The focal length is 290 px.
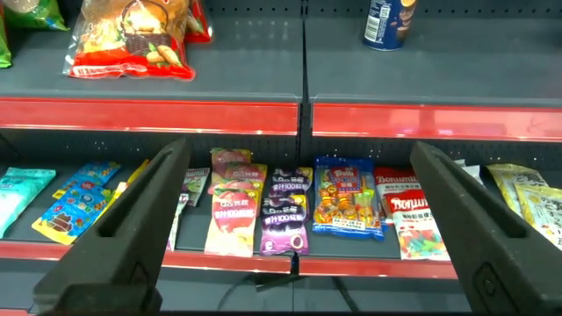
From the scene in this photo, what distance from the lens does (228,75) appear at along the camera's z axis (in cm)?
39.6

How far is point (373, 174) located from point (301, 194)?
211mm

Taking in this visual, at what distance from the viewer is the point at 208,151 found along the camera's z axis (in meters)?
0.832

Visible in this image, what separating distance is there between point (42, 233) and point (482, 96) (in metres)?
0.977

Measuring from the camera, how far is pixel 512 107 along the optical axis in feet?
1.100

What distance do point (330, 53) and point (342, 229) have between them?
15.16 inches

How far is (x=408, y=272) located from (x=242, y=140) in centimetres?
52.1

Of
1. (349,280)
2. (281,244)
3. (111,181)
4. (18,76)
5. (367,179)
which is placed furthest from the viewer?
(349,280)

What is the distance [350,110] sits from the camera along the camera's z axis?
34.5 cm

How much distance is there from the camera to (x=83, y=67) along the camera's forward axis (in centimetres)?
39.9

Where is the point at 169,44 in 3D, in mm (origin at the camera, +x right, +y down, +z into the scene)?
(-151, -163, 387)

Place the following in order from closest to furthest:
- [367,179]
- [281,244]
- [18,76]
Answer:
[18,76] < [281,244] < [367,179]

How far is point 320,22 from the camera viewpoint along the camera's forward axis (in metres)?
0.534

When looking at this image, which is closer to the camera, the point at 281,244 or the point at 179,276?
the point at 281,244

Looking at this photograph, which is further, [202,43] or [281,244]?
[281,244]

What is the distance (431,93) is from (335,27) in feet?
0.808

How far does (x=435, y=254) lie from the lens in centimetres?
63.0

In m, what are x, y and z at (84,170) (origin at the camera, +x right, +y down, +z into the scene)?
(-0.587, 0.019, 0.852)

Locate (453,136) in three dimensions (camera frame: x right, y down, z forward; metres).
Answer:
(0.211, -0.034, 0.351)

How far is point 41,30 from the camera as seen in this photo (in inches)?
20.66

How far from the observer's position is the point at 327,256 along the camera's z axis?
2.077 feet

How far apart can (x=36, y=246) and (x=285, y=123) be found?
77.3cm
